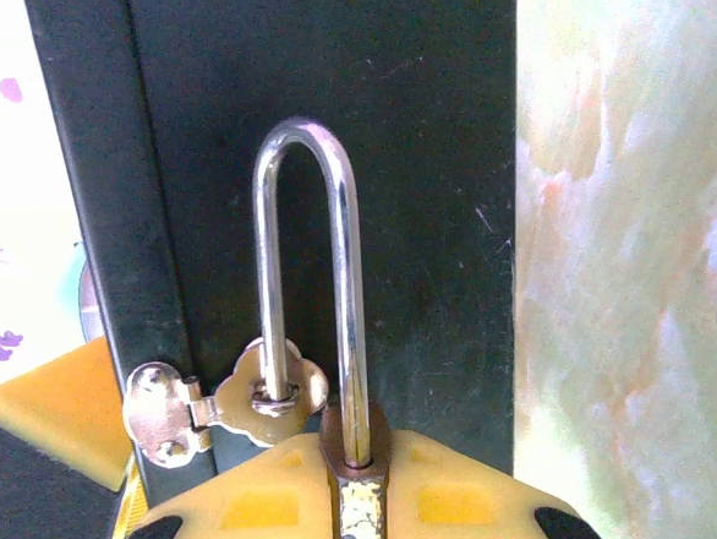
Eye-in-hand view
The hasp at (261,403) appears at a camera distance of 89mm.
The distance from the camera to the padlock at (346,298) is 75mm.
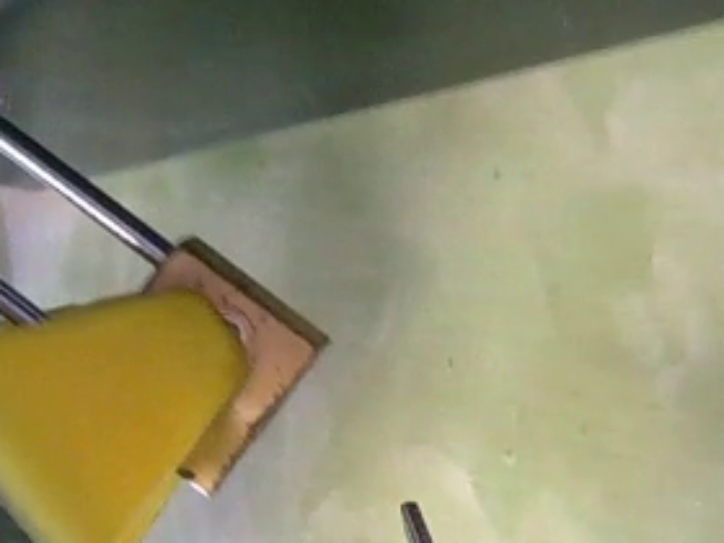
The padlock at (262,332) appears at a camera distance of 147mm.
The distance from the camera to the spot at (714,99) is 120mm.
